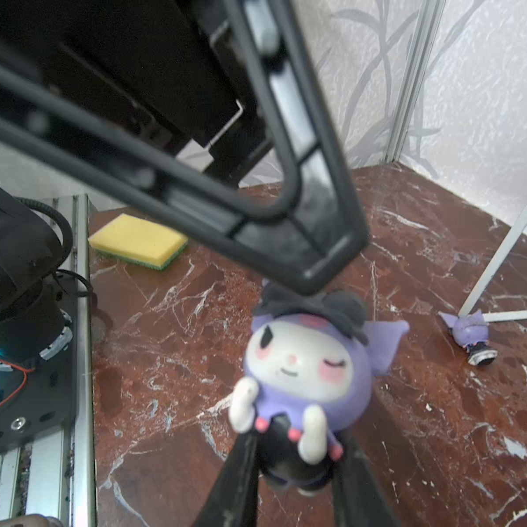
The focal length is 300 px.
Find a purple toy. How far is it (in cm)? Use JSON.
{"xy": [468, 328], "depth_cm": 33.8}
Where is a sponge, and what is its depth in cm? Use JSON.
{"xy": [137, 249], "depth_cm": 40.7}
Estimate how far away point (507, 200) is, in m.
0.610
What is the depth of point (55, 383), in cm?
27.7
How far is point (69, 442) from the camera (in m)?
0.255
